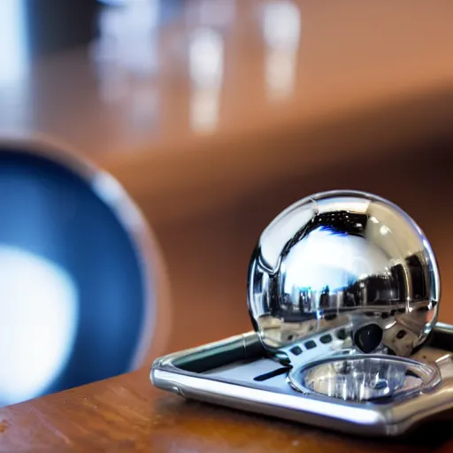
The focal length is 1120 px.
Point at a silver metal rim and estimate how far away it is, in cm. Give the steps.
Location: (420, 368)
Edge pixels: (289, 372), (438, 370)
Span in the image = sqrt((438 - 289)**2 + (372 - 370)**2) = 149 px
Real span ~ 5.6 cm
Depth = focal length * real span / span in the image = 1120 * 5.6 / 149 = 42.1 cm
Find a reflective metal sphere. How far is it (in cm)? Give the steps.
Location: (343, 274)
Edge pixels: (249, 267), (439, 283)
Span in the image = sqrt((439 - 249)**2 + (283 - 267)**2) = 191 px
Real span ~ 7.4 cm
Depth = focal length * real span / span in the image = 1120 * 7.4 / 191 = 43.4 cm
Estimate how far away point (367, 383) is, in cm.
42.4
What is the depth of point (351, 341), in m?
0.441
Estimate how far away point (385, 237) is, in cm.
44.1
